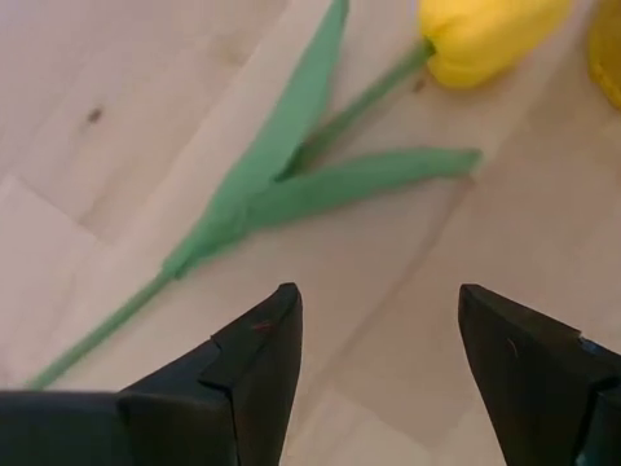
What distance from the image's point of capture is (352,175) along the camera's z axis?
13.8 centimetres

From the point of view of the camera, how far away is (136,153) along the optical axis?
6.19 inches

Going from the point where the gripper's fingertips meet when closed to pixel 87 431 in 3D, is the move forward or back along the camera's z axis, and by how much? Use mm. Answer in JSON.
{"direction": "back", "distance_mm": 71}

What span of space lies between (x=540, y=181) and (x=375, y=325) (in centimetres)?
8.0

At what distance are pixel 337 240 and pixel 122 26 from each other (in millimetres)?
110

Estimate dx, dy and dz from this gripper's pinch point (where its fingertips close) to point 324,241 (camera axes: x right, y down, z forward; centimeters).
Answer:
(-1.3, -1.7, 4.5)

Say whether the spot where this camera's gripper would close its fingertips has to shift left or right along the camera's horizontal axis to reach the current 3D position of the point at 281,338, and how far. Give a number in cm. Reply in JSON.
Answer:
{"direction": "left", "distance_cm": 2.4}

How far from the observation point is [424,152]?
144 mm

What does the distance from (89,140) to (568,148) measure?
175mm

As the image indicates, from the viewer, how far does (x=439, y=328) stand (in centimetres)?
15.0

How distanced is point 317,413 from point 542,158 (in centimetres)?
12.5

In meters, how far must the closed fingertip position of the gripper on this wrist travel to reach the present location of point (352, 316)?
0.045

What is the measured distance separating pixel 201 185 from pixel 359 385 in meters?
0.093

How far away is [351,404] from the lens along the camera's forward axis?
5.99 inches

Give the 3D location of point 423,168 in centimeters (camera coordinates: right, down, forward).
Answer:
(3.9, -2.2, 14.3)

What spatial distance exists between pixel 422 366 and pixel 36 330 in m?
0.142

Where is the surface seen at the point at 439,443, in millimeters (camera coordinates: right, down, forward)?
(47, 78, 150)

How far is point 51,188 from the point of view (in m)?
0.159

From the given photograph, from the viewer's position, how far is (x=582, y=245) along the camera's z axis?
0.146 m

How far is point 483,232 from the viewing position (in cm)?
14.9

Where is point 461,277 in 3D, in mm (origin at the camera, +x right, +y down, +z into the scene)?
(55, 16, 149)

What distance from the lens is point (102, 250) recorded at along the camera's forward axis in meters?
0.158
